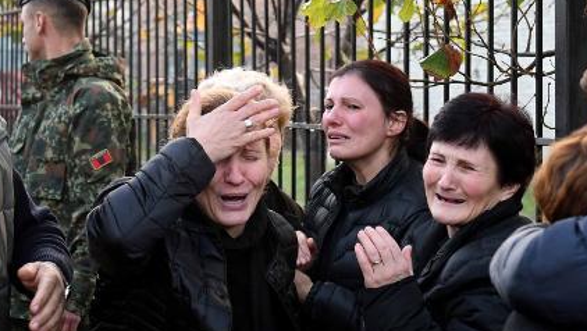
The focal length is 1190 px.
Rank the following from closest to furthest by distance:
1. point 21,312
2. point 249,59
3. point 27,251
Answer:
1. point 27,251
2. point 21,312
3. point 249,59

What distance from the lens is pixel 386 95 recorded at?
4.15m

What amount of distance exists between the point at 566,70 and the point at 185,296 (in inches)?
66.5

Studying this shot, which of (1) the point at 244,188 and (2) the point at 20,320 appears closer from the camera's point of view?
(1) the point at 244,188

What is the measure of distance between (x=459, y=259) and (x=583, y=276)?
116 centimetres

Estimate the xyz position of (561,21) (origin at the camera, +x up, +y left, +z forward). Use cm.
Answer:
(50, -94, 417)

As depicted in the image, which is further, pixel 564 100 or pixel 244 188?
pixel 564 100

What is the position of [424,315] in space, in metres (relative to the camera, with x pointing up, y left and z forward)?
(-0.39, -0.34, 3.07)

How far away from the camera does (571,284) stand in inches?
79.3

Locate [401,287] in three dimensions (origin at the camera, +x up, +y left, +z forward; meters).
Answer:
(-0.32, -0.28, 3.10)

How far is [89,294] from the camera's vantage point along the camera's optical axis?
5577mm

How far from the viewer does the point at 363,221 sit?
3904 mm

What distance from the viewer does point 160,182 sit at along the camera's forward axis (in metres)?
3.12

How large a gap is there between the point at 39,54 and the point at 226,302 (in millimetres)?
3446

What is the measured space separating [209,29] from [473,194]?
3.48 meters

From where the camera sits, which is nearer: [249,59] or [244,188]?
[244,188]

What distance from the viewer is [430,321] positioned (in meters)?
3.08

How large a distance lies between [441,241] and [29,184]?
2.80m

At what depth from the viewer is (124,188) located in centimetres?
316

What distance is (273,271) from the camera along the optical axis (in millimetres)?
3361

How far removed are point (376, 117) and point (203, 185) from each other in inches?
43.1

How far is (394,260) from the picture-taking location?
3.12 meters

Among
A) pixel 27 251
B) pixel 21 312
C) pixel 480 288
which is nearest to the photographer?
pixel 480 288
